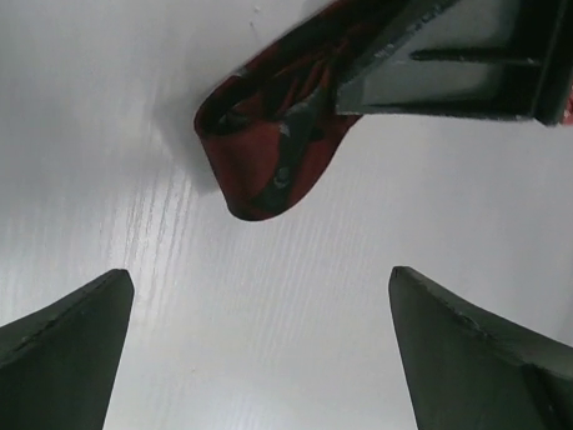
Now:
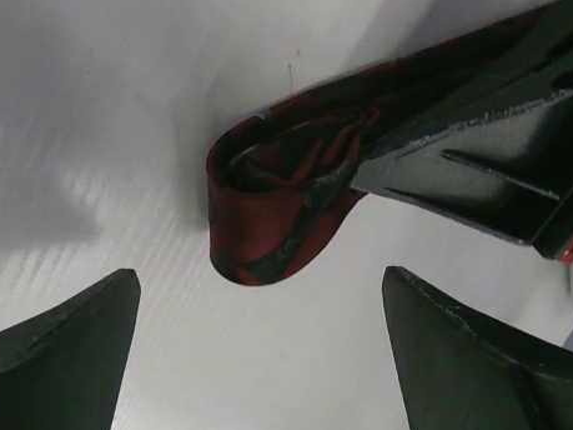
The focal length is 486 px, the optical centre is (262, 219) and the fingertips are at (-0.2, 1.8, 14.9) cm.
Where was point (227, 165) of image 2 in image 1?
[217, 123]
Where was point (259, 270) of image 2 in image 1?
[264, 204]
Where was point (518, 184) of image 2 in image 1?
[498, 63]
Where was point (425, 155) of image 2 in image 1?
[395, 63]
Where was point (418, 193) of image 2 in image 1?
[403, 101]
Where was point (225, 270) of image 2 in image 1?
[238, 212]
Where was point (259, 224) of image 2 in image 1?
[250, 160]
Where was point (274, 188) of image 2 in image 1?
[254, 127]
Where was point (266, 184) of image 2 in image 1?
[247, 125]
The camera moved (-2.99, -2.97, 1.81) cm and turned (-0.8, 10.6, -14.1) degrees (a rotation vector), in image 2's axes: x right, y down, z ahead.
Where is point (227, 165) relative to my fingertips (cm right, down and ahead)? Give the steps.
Match in image 1: (217, 123)
Lens distortion: small
Without the rotation = (217, 123) rotated by (0.8, -10.6, 14.1) degrees = (151, 93)
Parallax in x = 151 - 227 = -76 px
Pixels from centre = 151 - 262 = -111 px
Depth = (focal length · move right - pixels from centre · move ahead) / parallax = (486 · (-2.99) - (-111) · 1.81) / (-76) = (-1453.14 - (-200.91)) / (-76) = -1252.23 / (-76) = 16.5 cm
Right of the camera = (x - centre x) · depth / focal length = (227 - 262) · 16.5 / 486 = -1.2 cm
Down from the camera = (y - centre y) · depth / focal length = (165 - 219) · 16.5 / 486 = -1.8 cm
Offset = (right, down, depth) - fingertips = (-1.2, -1.8, 16.5) - (-0.2, 1.8, 14.9) = (-1.0, -3.6, 1.6) cm
Would the fingertips close on that exact spot? no
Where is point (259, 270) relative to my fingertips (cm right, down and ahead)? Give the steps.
Match in image 1: (264, 204)
Lens distortion: small
Without the rotation = (264, 204) rotated by (0.8, -10.6, 14.1) degrees = (179, 187)
Parallax in y = 187 - 270 = -83 px
Pixels from centre = 187 - 219 = -32 px
Depth = (focal length · move down - pixels from centre · move ahead) / parallax = (486 · (-2.97) - (-32) · 1.81) / (-83) = (-1443.42 - (-57.92)) / (-83) = -1385.5 / (-83) = 16.7 cm
Right of the camera = (x - centre x) · depth / focal length = (259 - 262) · 16.7 / 486 = -0.1 cm
Down from the camera = (y - centre y) · depth / focal length = (270 - 219) · 16.7 / 486 = 1.8 cm
Offset = (right, down, depth) - fingertips = (-0.1, 1.8, 16.7) - (-0.2, 1.8, 14.9) = (0.1, 0.0, 1.8) cm
Would the fingertips close on that exact spot? maybe
